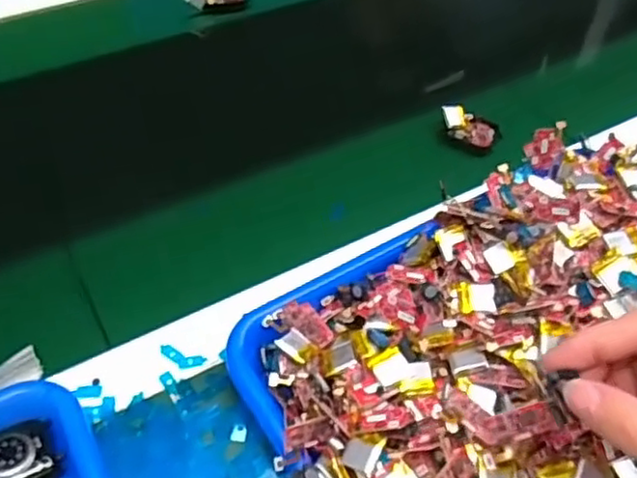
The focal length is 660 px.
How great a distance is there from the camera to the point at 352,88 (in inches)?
54.95

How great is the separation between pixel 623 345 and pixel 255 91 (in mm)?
1105

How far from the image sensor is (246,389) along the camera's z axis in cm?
38.0

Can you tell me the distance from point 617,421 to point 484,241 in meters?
0.155

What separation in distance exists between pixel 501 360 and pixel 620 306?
73mm

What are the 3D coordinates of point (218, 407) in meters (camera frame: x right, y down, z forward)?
(-0.059, 0.100, 0.401)

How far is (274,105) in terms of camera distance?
4.376 ft

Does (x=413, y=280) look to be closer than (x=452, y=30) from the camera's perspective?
Yes

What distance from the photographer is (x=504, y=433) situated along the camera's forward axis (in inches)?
11.95

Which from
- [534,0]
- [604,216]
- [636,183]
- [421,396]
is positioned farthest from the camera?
[534,0]

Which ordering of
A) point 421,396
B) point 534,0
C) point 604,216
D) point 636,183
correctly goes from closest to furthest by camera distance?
point 421,396, point 604,216, point 636,183, point 534,0

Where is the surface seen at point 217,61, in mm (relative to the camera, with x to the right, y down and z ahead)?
(-183, -324, 1208)

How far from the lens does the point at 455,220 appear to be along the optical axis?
0.418 metres

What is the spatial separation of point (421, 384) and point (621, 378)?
103mm

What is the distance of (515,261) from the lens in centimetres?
38.4

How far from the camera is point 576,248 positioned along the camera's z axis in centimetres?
39.6

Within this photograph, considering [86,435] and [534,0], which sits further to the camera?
[534,0]

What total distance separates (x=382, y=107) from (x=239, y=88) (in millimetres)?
331

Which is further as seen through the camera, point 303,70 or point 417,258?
point 303,70

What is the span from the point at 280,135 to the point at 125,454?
1037 mm

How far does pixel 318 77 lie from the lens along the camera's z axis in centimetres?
135.8

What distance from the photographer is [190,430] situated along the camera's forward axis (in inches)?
15.51

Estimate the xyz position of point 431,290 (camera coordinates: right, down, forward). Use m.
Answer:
(0.066, 0.030, 0.386)
